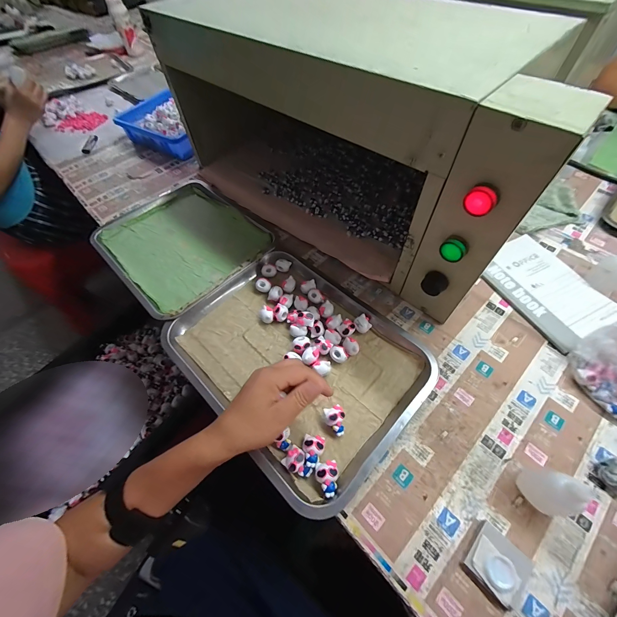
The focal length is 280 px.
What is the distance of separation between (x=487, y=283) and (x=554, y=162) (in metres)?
0.282

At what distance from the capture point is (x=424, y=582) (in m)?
0.283

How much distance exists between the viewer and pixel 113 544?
270 millimetres

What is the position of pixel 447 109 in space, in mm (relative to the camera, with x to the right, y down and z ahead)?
(125, -179, 254)

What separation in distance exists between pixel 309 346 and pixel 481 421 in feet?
0.799

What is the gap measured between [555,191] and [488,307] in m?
0.308

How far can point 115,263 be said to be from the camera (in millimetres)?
508

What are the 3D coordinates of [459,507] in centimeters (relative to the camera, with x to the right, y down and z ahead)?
(16.9, 22.2, 31.5)

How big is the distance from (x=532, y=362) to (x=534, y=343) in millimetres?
30

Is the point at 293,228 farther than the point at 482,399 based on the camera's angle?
Yes

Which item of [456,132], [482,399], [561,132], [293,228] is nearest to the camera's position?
[561,132]

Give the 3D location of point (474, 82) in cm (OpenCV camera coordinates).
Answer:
(14.8, -20.1, 25.1)

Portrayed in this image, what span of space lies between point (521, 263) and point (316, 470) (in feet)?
1.552

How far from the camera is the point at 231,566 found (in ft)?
1.388

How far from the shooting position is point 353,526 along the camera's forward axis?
308mm

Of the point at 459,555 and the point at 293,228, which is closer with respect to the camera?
the point at 459,555

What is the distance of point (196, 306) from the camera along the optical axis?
0.446 metres

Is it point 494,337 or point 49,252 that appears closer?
point 494,337

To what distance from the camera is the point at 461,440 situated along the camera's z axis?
0.351m

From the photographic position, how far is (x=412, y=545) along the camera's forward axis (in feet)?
0.977

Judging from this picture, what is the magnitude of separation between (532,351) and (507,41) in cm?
38.4

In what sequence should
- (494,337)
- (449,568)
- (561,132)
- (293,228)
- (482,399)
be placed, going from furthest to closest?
(293,228), (494,337), (482,399), (449,568), (561,132)

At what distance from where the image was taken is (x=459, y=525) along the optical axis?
306 millimetres
